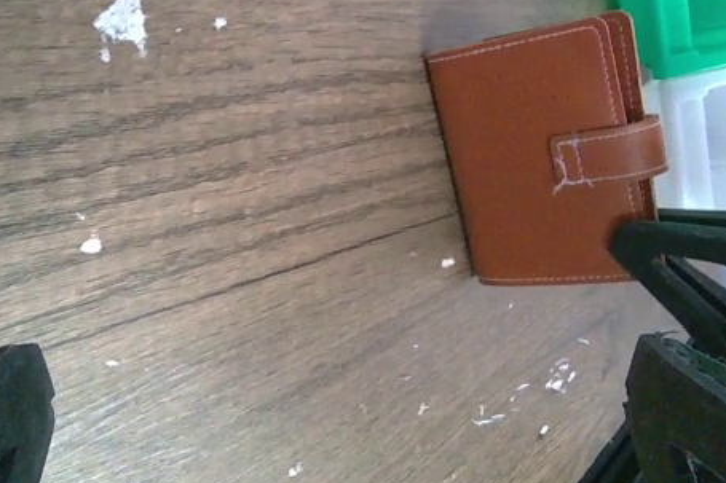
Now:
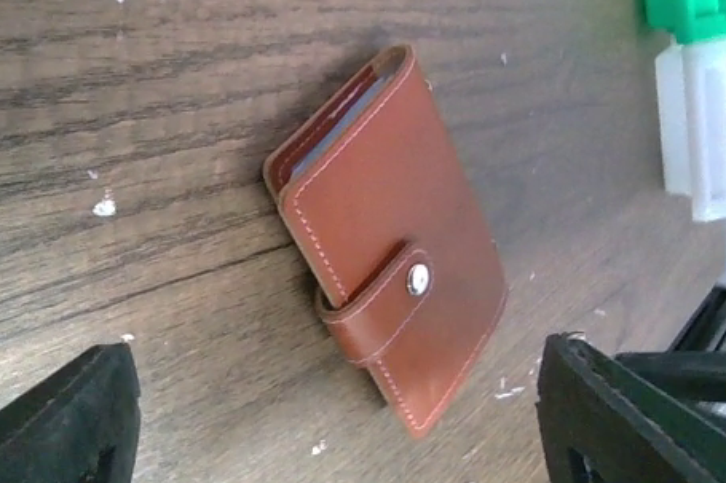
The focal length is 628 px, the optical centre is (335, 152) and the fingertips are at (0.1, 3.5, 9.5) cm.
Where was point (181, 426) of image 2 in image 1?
[161, 447]
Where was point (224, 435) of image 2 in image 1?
[203, 456]
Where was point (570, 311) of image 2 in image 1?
[552, 339]
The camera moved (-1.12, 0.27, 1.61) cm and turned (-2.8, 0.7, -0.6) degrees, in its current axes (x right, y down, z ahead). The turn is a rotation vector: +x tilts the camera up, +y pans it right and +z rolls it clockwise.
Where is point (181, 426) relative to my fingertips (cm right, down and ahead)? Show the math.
In image 1: (161, 447)
Lens distortion: small
With the camera's turn undone = (161, 447) rotated by (2.8, -0.7, 0.6) degrees = (154, 409)
Disparity in x = 154 - 181 = -27 px
Pixels from centre = 154 - 335 = -181 px
Depth = (focal length * move right - pixels from centre * move ahead) / disparity = (628 * (-1.12) - (-181) * 1.61) / (-27) = (-703.36 - (-291.41)) / (-27) = -411.95 / (-27) = 15.3 cm
Right of the camera = (x - centre x) * depth / focal length = (181 - 335) * 15.3 / 628 = -3.8 cm
Down from the camera = (y - centre y) * depth / focal length = (426 - 152) * 15.3 / 628 = 6.7 cm
From the fingertips = (right, down, depth) - fingertips = (-3.8, 6.7, 15.3) - (0.1, 3.5, 9.5) = (-3.9, 3.2, 5.8) cm
Would the fingertips close on that exact spot? no
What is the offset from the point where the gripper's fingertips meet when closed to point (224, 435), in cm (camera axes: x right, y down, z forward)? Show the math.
In image 1: (203, 456)
Lens distortion: small
With the camera's turn undone = (203, 456) rotated by (2.8, -0.7, 0.6) degrees = (195, 418)
Disparity in x = 195 - 224 = -29 px
Pixels from centre = 195 - 335 = -140 px
Depth = (focal length * move right - pixels from centre * move ahead) / disparity = (628 * (-1.12) - (-140) * 1.61) / (-29) = (-703.36 - (-225.4)) / (-29) = -477.96 / (-29) = 16.5 cm
Right of the camera = (x - centre x) * depth / focal length = (224 - 335) * 16.5 / 628 = -2.9 cm
Down from the camera = (y - centre y) * depth / focal length = (435 - 152) * 16.5 / 628 = 7.4 cm
From the fingertips = (right, down, depth) - fingertips = (-2.9, 7.4, 16.5) - (0.1, 3.5, 9.5) = (-3.0, 3.9, 7.0) cm
Would the fingertips close on that exact spot? no
